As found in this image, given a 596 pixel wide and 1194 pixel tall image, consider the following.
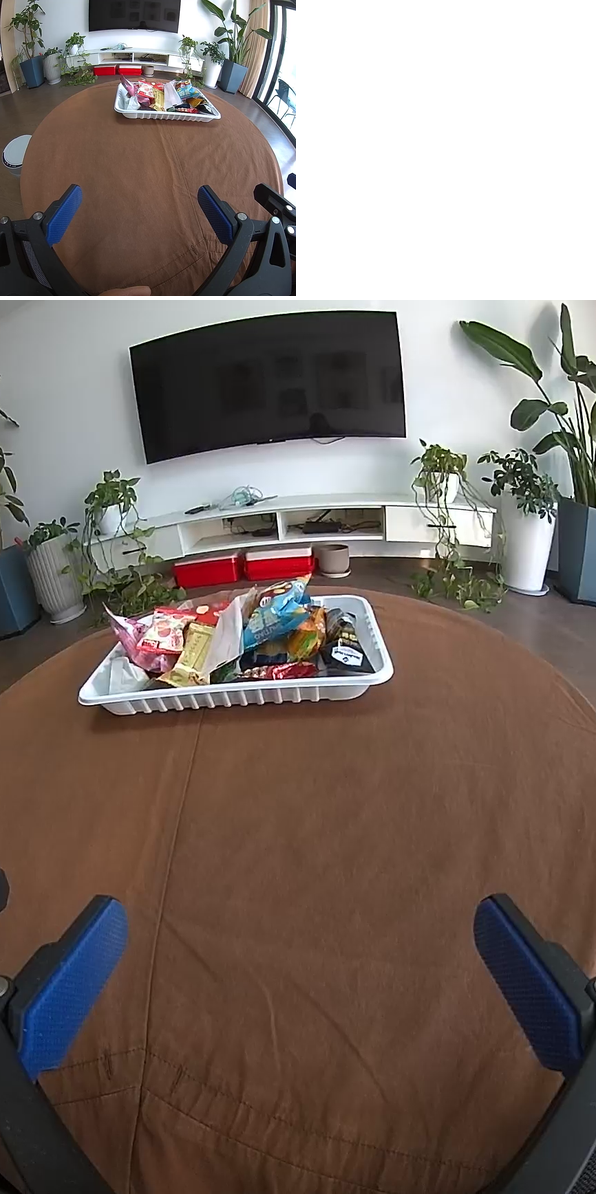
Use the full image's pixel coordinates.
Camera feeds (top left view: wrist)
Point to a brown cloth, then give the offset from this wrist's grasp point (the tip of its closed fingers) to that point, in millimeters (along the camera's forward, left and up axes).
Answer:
(143, 163), offset (117, -1, 5)

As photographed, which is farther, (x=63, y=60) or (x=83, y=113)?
(x=63, y=60)

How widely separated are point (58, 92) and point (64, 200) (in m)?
2.052

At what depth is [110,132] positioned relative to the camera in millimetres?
297

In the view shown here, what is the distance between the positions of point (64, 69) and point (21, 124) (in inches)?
44.60

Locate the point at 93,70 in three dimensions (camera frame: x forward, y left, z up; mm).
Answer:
(1852, 831, 1218)

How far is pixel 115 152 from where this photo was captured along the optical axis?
26.0cm

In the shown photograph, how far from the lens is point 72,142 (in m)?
0.264

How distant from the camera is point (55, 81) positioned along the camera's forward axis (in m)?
1.760

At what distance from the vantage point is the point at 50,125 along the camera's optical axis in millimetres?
296

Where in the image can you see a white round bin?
[15, 155]

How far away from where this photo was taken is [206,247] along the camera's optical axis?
152 millimetres

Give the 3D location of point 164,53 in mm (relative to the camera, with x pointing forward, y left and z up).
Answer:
(1669, -261, 1343)

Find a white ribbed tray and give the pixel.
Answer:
(166, 115)

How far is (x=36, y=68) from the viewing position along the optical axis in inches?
57.64

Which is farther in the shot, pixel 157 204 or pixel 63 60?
pixel 63 60

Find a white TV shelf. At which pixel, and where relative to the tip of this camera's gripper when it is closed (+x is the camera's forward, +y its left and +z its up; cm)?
[139, 57], offset (173.7, 10.5, 144.9)

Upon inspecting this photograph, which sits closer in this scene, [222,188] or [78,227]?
[78,227]

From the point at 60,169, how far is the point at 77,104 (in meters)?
0.235

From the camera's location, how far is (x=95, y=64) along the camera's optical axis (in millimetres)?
1804

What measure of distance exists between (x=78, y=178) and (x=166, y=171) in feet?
0.498
